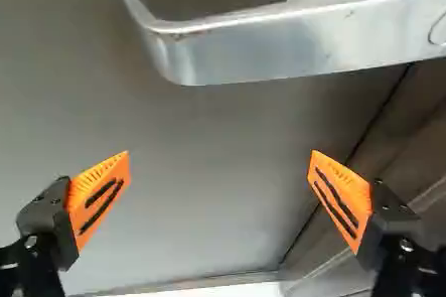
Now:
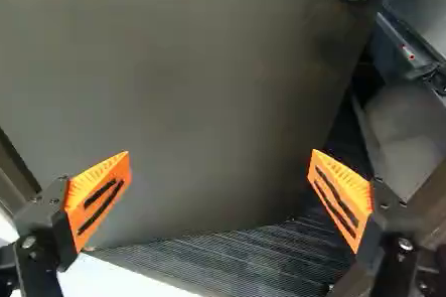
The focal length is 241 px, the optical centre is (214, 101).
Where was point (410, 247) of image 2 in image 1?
on the gripper
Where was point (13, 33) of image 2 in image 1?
out of view
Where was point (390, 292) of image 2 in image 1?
on the gripper
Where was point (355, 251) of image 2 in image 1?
on the gripper
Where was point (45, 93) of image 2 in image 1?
out of view
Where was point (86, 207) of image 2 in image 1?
on the gripper
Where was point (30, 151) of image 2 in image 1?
out of view
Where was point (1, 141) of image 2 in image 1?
out of view
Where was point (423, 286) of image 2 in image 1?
on the gripper
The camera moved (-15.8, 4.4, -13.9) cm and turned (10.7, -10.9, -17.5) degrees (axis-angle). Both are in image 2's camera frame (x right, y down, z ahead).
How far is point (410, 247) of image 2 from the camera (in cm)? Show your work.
Match in image 1: it moves with the camera, so can't triangulate
Depth ≈ 10.3 cm
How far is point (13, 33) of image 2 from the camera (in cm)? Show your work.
Match in image 1: out of view, so can't triangulate
Depth ≈ 43.7 cm
